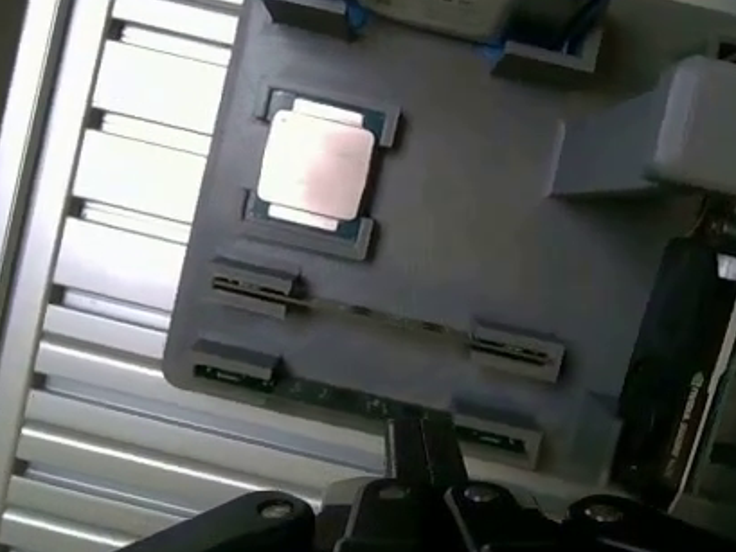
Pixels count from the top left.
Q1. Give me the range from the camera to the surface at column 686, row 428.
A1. ~23.0 cm

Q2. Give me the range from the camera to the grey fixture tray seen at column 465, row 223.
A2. ~29.7 cm

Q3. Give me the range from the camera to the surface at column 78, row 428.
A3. ~31.9 cm

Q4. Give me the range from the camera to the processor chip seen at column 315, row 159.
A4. ~28.2 cm

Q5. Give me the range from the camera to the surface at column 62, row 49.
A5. ~30.5 cm

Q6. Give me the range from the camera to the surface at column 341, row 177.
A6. ~28.3 cm

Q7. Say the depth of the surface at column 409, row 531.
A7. ~9.9 cm

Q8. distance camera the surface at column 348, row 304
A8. ~30.1 cm

